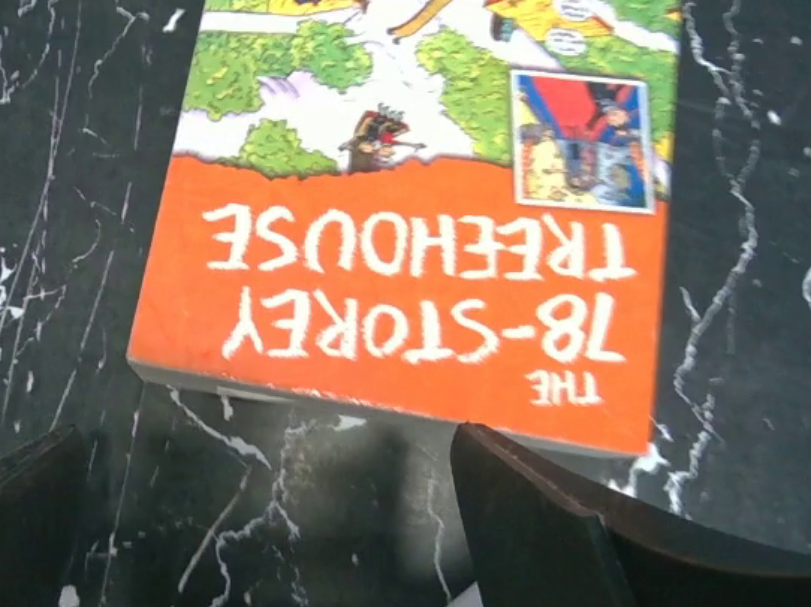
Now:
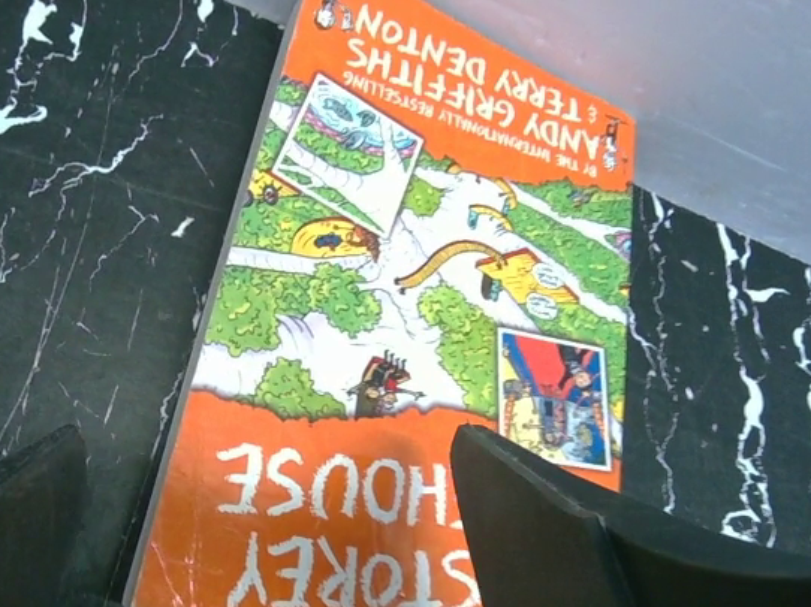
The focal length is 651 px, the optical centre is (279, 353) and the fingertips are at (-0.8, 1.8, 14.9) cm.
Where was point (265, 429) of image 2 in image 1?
[252, 189]
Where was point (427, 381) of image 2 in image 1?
[428, 132]
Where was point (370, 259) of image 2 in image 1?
[358, 11]
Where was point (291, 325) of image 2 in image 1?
[274, 85]
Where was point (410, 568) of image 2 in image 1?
[416, 318]
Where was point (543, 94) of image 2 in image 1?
out of view
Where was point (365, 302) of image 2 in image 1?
[355, 56]
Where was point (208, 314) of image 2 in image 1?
[186, 84]
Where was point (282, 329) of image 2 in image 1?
[264, 91]
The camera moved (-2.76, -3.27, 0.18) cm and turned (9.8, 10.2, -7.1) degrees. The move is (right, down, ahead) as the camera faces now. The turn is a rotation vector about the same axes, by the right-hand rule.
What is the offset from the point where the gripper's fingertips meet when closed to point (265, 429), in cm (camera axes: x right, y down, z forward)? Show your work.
In image 1: (252, 189)
Lens distortion: small
With the camera's turn undone = (252, 189) rotated by (-9.8, -10.2, 7.1) degrees = (150, 292)
Disparity in y = 292 - 429 = -137 px
Pixels from centre = 292 - 353 = -61 px
Depth = (focal length * move down - pixels from centre * move ahead) / disparity = (651 * (-3.27) - (-61) * 0.18) / (-137) = (-2128.77 - (-10.98)) / (-137) = -2117.79 / (-137) = 15.5 cm
Right of the camera = (x - centre x) * depth / focal length = (265 - 279) * 15.5 / 651 = -0.3 cm
Down from the camera = (y - centre y) * depth / focal length = (429 - 353) * 15.5 / 651 = 1.8 cm
From the fingertips = (right, down, depth) - fingertips = (-0.3, 1.8, 15.5) - (-0.8, 1.8, 14.9) = (0.5, 0.0, 0.6) cm
Would closing now pinch that exact spot? yes
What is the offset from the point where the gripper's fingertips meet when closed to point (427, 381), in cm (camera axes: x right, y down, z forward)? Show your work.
In image 1: (428, 132)
Lens distortion: small
With the camera's turn undone = (428, 132) rotated by (-9.8, -10.2, 7.1) degrees = (324, 266)
Disparity in y = 266 - 381 = -115 px
Pixels from centre = 266 - 353 = -87 px
Depth = (focal length * move down - pixels from centre * move ahead) / disparity = (651 * (-3.27) - (-87) * 0.18) / (-115) = (-2128.77 - (-15.66)) / (-115) = -2113.11 / (-115) = 18.4 cm
Right of the camera = (x - centre x) * depth / focal length = (427 - 279) * 18.4 / 651 = 4.2 cm
Down from the camera = (y - centre y) * depth / focal length = (381 - 353) * 18.4 / 651 = 0.8 cm
From the fingertips = (right, down, depth) - fingertips = (4.2, 0.8, 18.4) - (-0.8, 1.8, 14.9) = (5.0, -1.0, 3.5) cm
Would closing now pinch that exact spot? no
